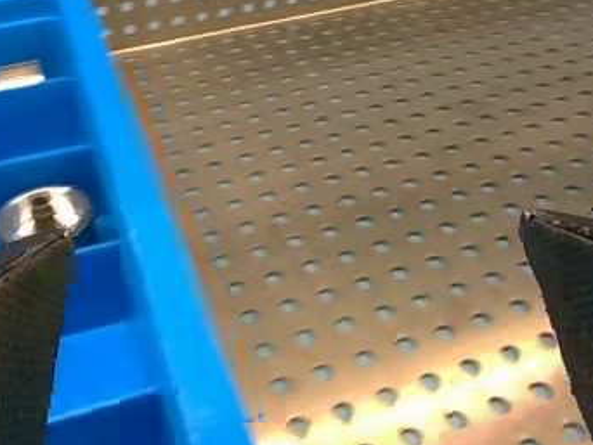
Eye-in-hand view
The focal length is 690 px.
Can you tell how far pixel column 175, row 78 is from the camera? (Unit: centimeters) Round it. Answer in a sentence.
Pixel column 175, row 78 sits 38cm from the camera.

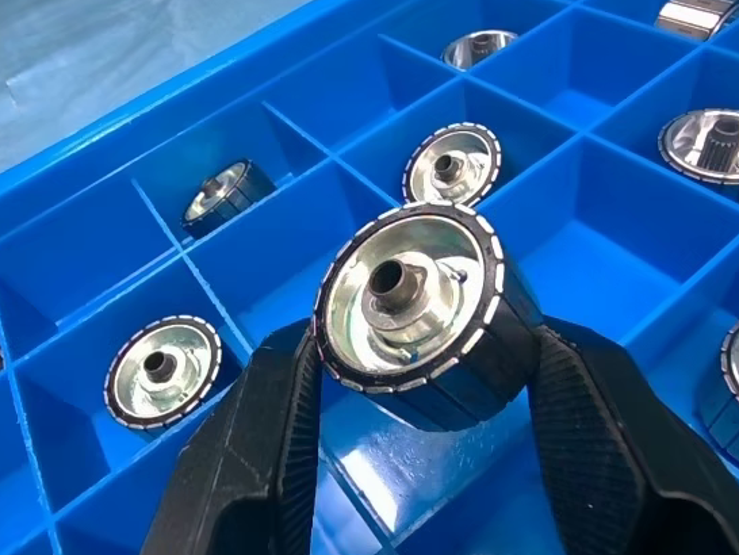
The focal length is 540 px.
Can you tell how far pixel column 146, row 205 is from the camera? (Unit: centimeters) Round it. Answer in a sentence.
Pixel column 146, row 205 sits 18cm from the camera.

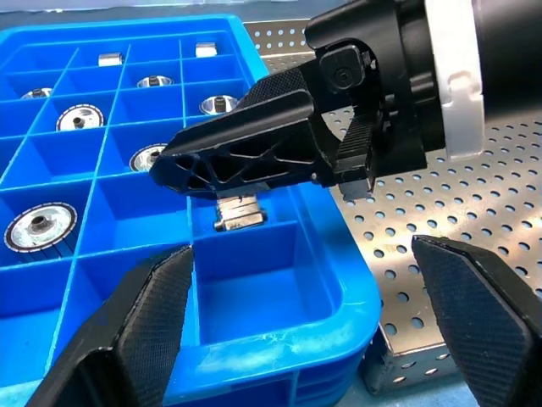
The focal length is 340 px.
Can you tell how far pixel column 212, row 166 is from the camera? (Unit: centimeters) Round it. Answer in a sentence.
Pixel column 212, row 166 sits 11cm from the camera.

